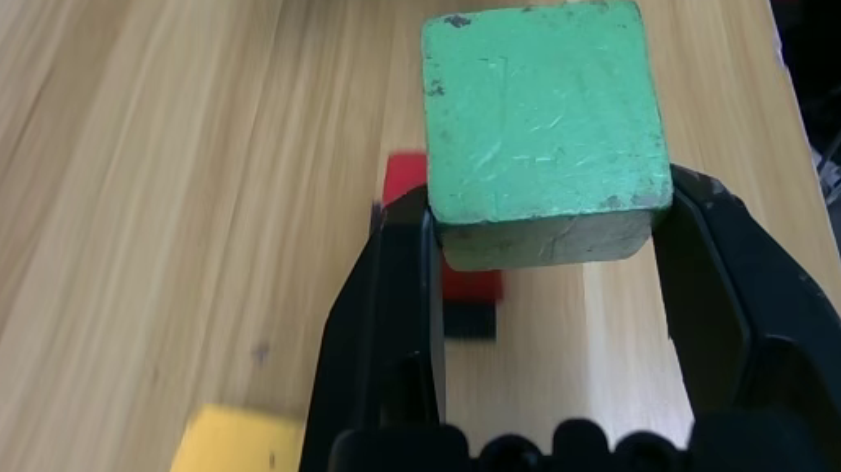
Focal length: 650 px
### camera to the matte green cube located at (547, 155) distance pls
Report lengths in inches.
4

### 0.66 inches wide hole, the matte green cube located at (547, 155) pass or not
no

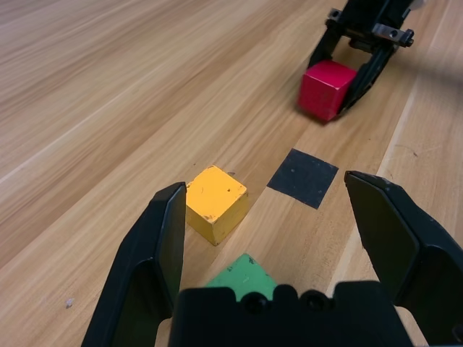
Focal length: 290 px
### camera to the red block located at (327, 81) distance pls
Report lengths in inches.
11

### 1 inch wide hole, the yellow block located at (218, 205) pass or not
no

